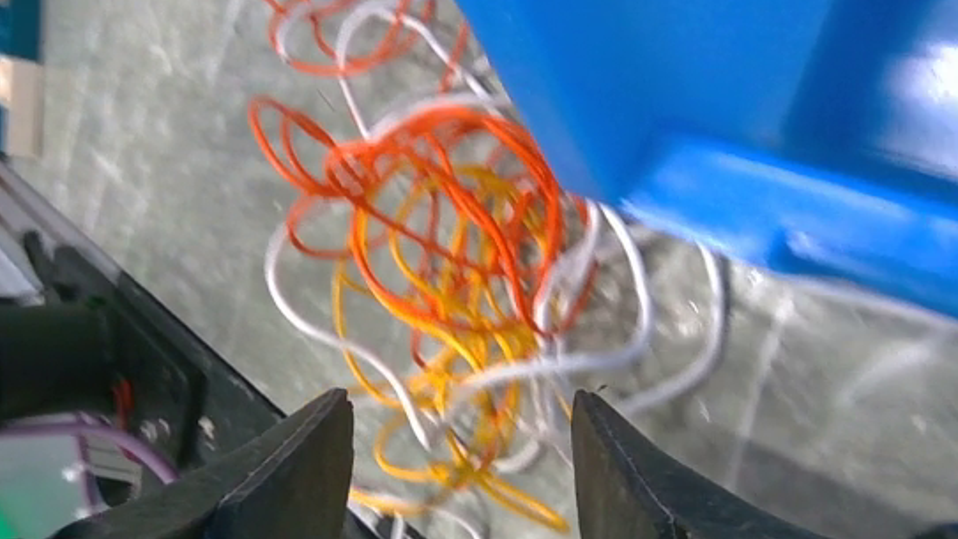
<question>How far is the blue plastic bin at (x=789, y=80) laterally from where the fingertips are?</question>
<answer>0.067 m to the right.</answer>
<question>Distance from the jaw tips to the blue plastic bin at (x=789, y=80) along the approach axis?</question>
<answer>0.047 m.</answer>
